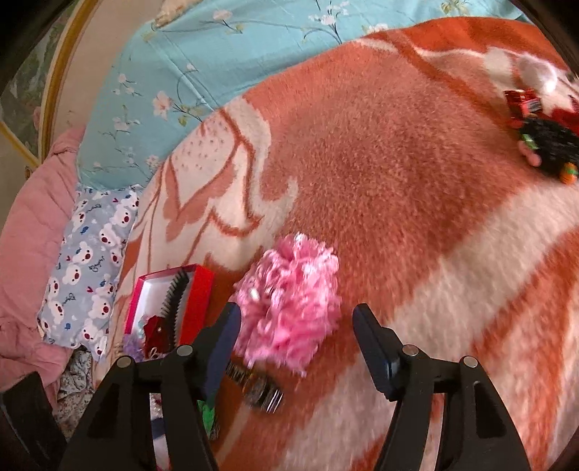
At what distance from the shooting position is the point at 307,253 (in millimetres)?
134

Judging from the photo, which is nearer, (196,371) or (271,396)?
(196,371)

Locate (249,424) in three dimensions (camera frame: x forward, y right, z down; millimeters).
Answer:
(132, -35, 137)

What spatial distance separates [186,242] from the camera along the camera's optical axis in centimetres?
32.8

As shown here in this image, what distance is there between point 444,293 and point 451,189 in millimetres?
67

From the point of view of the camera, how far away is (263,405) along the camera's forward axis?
129 millimetres

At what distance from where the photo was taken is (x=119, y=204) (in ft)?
1.72

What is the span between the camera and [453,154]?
118mm

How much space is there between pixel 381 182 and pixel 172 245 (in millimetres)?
348

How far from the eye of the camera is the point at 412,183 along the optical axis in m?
0.14

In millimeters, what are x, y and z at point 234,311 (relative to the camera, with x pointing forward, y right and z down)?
(107, -30, 32)

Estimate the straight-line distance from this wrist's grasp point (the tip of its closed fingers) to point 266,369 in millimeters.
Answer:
65

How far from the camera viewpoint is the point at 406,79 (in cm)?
17.5

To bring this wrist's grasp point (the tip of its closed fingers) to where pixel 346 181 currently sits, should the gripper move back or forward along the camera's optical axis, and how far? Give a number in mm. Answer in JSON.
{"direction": "forward", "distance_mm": 57}

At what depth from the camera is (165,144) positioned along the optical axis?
431mm

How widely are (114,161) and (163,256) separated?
0.40 m

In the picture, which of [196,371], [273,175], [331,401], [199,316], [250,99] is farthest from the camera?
[250,99]

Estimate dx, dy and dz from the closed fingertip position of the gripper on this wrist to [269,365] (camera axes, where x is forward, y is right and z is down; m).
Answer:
(0.024, -0.019, 0.052)

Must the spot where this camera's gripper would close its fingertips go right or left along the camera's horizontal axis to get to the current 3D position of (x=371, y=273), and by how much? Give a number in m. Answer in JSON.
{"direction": "right", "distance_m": 0.048}

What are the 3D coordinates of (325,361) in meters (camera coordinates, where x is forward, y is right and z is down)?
(0.126, 0.020, 0.070)

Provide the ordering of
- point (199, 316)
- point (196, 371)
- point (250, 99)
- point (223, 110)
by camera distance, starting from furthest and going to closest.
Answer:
point (223, 110)
point (250, 99)
point (199, 316)
point (196, 371)

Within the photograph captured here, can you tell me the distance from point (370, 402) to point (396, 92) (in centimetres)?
27.2

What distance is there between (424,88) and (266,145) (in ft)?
0.74

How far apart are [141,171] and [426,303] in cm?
69.2

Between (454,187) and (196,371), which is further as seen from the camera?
(454,187)

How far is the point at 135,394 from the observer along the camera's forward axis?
4.9 cm

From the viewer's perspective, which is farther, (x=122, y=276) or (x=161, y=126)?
(x=122, y=276)
